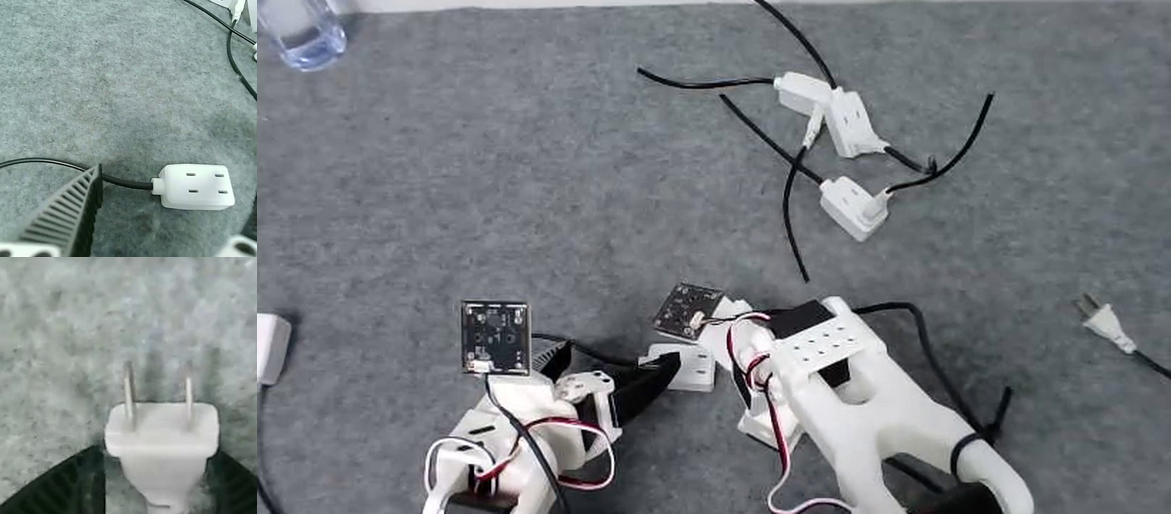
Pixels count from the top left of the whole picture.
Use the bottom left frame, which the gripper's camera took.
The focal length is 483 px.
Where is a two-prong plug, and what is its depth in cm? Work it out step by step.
Location: (162, 434)
Edges: (104, 435), (203, 472)
Span in pixels = sqrt((203 - 104)^2 + (472 - 435)^2) = 106 px
Actual span ≈ 2.3 cm
Depth = focal length * actual span / span in pixels = 483 * 2.3 / 106 = 10.5 cm
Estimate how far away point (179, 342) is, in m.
0.104
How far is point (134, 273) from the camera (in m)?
0.097
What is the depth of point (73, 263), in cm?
9.7
